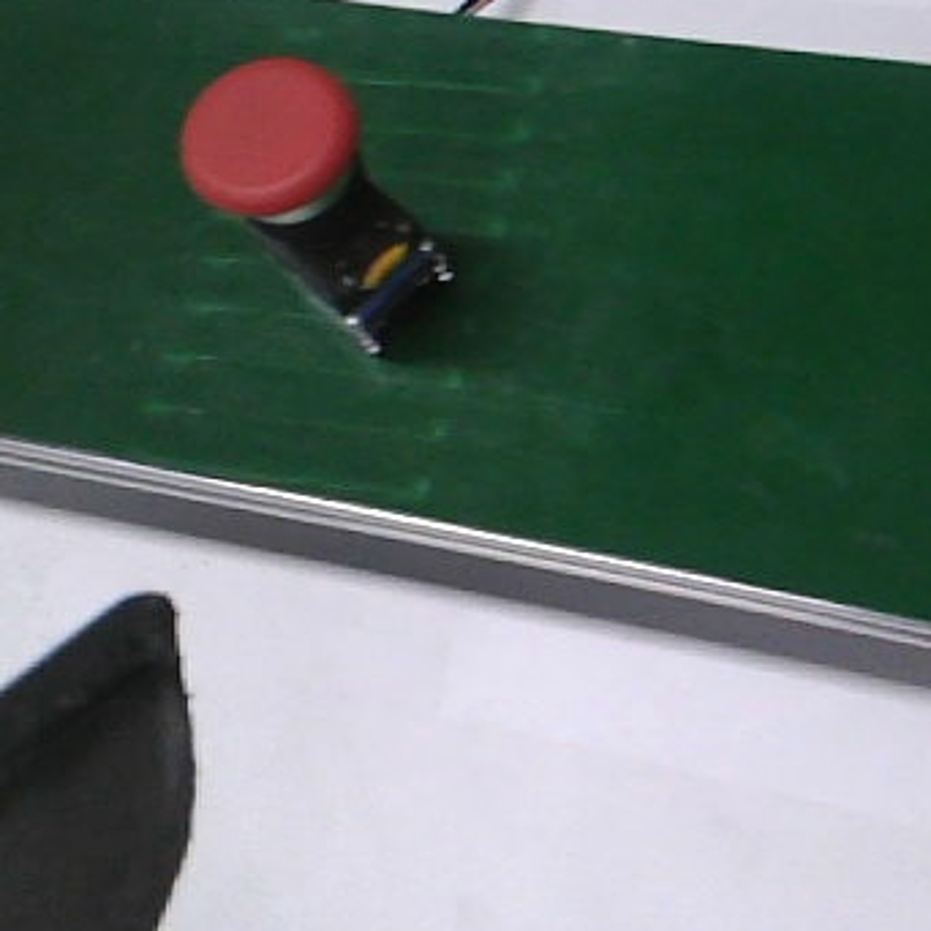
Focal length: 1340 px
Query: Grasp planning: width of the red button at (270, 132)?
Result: Around 3.4 cm
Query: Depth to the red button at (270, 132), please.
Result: Around 26.7 cm
